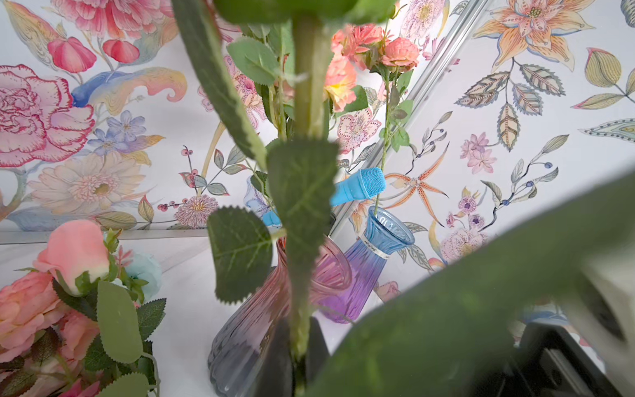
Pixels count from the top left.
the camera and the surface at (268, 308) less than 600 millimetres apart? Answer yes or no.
yes
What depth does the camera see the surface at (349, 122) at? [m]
0.699 metres
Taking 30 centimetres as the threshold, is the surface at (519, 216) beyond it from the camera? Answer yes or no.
yes
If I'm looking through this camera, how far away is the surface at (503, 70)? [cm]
67.0 centimetres
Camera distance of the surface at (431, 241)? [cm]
75.6 centimetres
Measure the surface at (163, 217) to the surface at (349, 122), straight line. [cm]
46.9 centimetres
